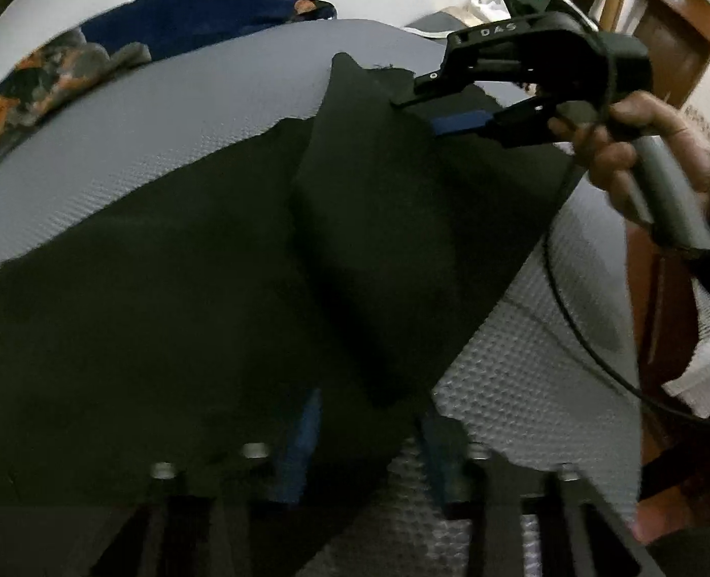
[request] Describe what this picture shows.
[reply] A dark piece of cloth lies on a grey textured surface while a hand at the right holds a black gripper device against it, with another gripper's jaws at the bottom and other fabrics at the upper left.
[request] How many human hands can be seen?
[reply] One
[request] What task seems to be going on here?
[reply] Folding or arranging dark cloth
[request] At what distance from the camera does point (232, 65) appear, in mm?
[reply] About 289 mm from the camera.
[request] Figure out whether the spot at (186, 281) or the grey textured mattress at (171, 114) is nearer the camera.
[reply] It looks like the spot at (186, 281) is nearer.
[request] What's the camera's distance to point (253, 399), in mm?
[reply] 116 mm from the camera.
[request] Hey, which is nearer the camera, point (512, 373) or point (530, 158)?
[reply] Point (512, 373) is closest.
